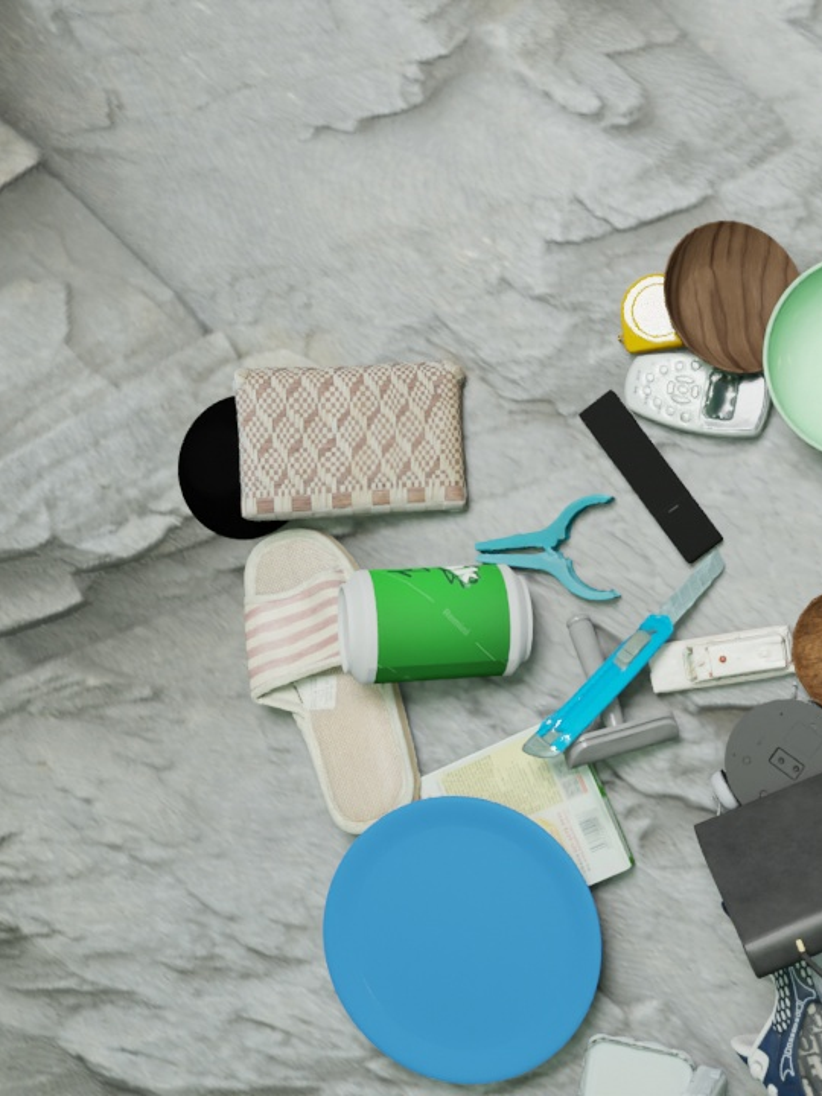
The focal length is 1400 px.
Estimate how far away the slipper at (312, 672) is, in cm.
112.9
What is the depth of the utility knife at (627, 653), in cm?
106.4
